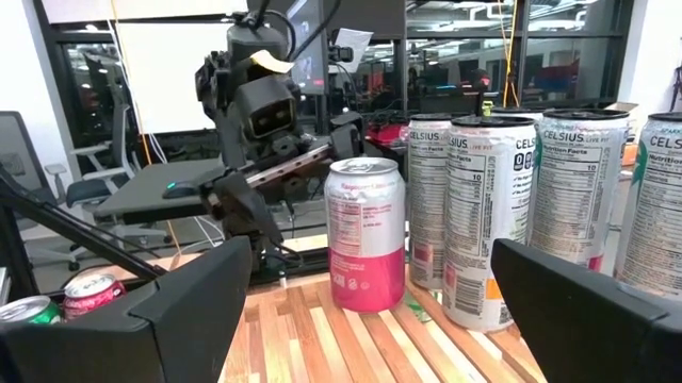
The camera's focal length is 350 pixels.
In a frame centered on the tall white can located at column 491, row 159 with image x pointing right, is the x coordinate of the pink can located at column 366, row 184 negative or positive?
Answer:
negative
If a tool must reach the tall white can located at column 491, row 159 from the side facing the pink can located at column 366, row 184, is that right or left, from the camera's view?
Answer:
left
